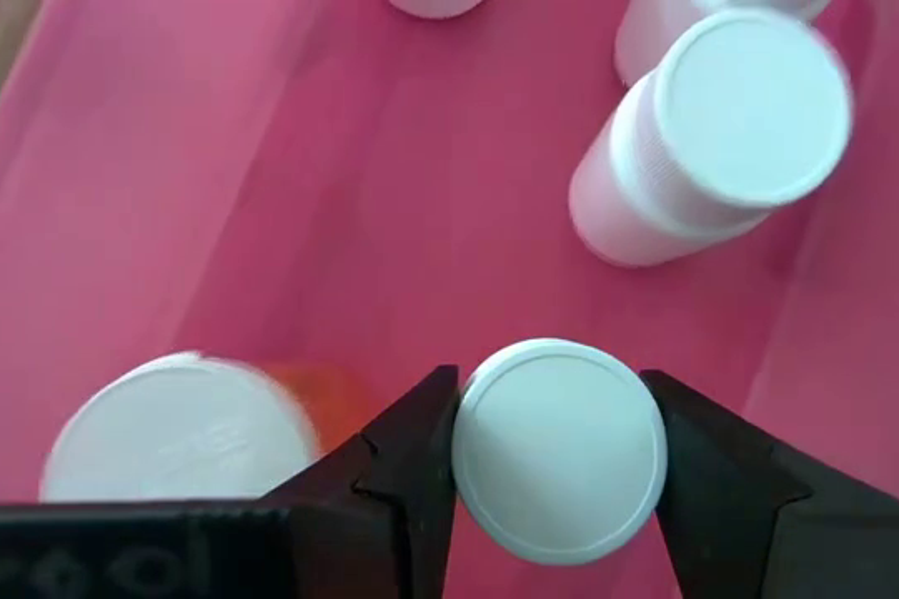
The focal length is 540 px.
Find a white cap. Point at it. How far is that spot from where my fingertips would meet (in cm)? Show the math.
Where the fingertips would meet: at (558, 399), depth ≈ 11.0 cm
White cap: at (173, 441), depth ≈ 9.4 cm
Forward = object depth - fingertip depth = 9.4 - 11.0 = -1.6 cm
Right of the fingertips ≈ -6.9 cm
Down from the fingertips ≈ 0.5 cm
Straight-line distance = √(forward² + right² + down²) = √((-1.6)² + (-6.9)² + 0.5²) = 7.1 cm
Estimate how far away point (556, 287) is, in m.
0.163
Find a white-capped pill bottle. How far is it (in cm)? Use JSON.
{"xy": [558, 450], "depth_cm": 8.7}
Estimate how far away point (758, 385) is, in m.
0.164
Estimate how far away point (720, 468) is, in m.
0.073
